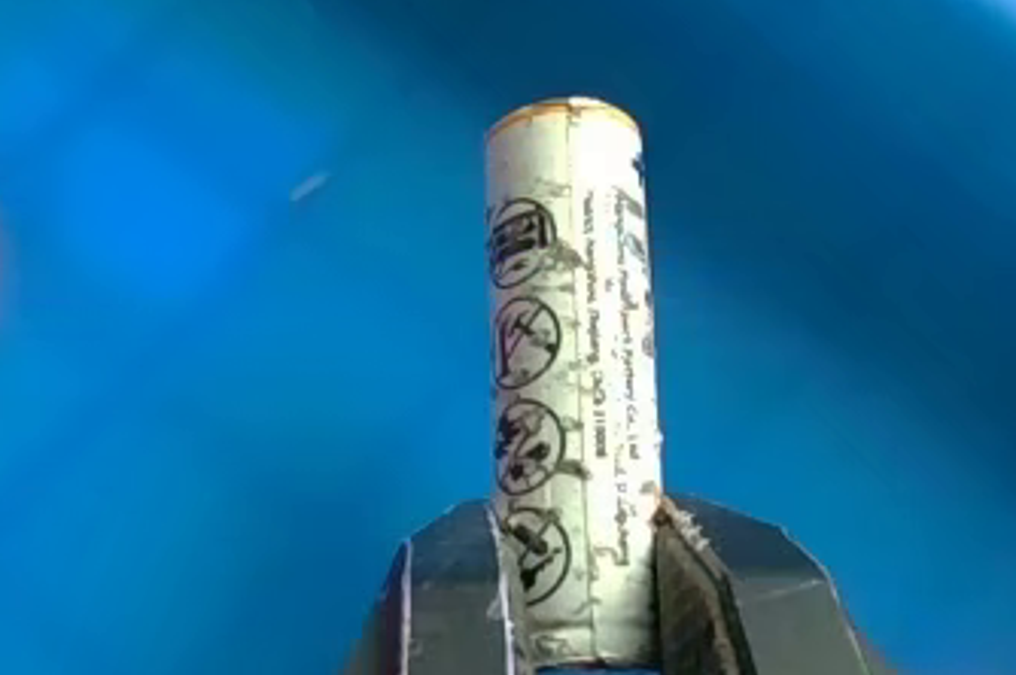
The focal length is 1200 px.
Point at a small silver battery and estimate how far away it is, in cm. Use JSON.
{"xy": [570, 366], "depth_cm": 10.0}
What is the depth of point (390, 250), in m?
0.14
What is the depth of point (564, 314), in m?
0.10
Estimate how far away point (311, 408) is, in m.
0.13
